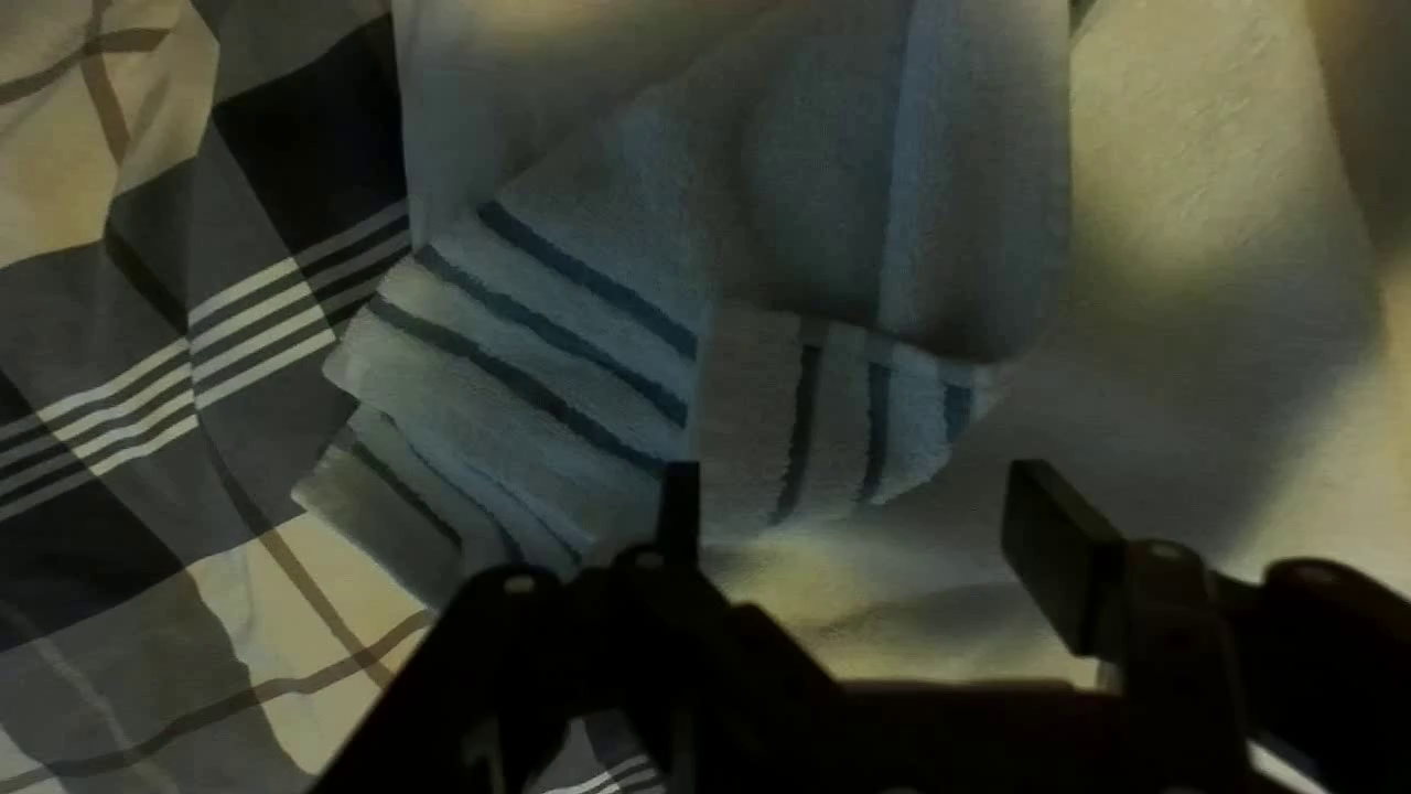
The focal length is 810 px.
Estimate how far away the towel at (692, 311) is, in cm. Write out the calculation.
Physical size ~ 14.7 cm
Endpoints: (641, 58), (740, 541)
Size in pixels = sqrt((740 - 641)**2 + (541 - 58)**2) = 493 px
Distance = focal length * physical size / size in pixels = 810 * 14.7 / 493 = 24.2 cm
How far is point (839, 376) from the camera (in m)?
0.231
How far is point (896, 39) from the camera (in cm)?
20.6
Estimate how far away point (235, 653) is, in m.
0.383
